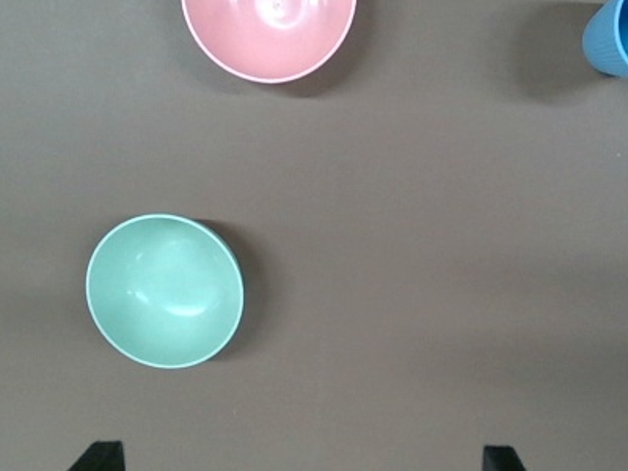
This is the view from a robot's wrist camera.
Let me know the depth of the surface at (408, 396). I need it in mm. Roughly 570 mm from the viewpoint.
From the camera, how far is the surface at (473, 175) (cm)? It's roughly 52.5 cm from the lens.
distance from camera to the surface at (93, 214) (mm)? Roughly 571 mm from the viewpoint.
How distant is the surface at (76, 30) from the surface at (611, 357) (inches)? Straight line: 22.1 in.
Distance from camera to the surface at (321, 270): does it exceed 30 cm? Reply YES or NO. YES.
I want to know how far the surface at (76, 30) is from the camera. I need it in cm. The depth is 53.9 cm.
